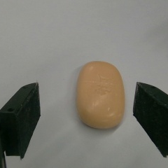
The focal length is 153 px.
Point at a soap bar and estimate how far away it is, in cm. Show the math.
Position in the image: (100, 94)
Endpoints: (76, 95), (124, 95)
Size in pixels = 124 - 76 = 48 px
True size ≈ 5.7 cm
Distance from the camera = focal length × true size / size in pixels = 153 × 5.7 / 48 = 18.2 cm
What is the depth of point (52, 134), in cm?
16.7
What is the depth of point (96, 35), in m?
0.269
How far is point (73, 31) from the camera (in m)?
0.273
